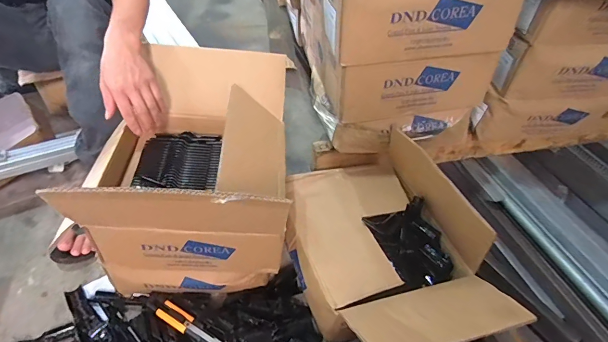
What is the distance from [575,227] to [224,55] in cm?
88.3

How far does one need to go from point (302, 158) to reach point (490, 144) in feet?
1.608

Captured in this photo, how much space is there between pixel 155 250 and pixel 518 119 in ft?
2.685

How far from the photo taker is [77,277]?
2.483 feet

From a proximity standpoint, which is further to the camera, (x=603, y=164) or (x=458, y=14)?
(x=603, y=164)

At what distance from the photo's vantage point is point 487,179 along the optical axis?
3.144ft

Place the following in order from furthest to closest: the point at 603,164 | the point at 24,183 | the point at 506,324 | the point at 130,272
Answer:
the point at 603,164
the point at 24,183
the point at 130,272
the point at 506,324

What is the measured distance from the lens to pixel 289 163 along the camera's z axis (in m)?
1.046

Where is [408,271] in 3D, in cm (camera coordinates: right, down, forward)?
(20.0, 19.2, 71.6)

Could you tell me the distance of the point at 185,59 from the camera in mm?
698

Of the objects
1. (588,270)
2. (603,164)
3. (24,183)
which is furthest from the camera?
(603,164)

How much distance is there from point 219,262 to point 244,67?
14.83 inches

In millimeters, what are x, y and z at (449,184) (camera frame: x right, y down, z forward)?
(258, 24, 665)

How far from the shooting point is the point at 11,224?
2.670 feet

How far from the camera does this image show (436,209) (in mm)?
744

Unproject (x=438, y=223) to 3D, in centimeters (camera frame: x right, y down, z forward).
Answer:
(27.3, 10.6, 75.7)

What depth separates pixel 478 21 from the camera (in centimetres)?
62.3

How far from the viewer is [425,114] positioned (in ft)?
2.570

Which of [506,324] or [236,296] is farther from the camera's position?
[236,296]

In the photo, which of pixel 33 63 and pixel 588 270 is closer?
pixel 588 270

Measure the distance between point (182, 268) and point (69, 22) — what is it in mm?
516

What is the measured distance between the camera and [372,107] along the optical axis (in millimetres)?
737

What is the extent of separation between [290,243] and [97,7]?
2.010ft
